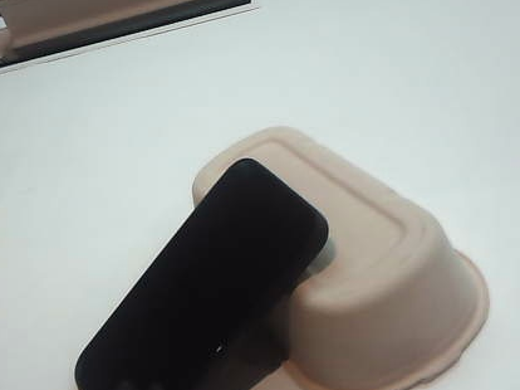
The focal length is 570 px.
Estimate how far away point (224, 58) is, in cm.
58.0
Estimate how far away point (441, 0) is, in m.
0.520
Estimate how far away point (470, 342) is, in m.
0.274
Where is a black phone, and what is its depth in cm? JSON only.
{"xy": [186, 332], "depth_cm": 28.0}
